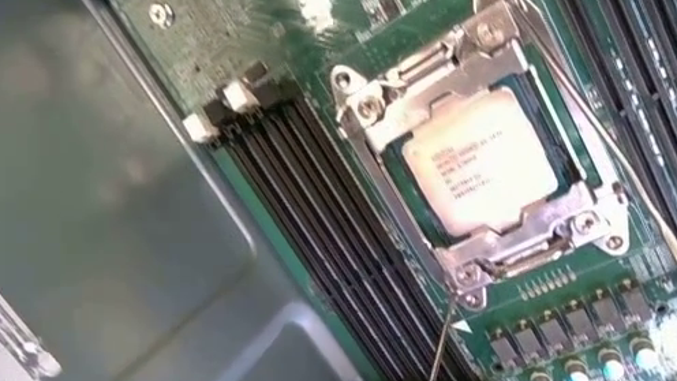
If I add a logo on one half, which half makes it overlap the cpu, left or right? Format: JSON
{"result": "right"}
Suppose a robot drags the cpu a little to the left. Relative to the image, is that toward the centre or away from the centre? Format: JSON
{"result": "toward the centre"}
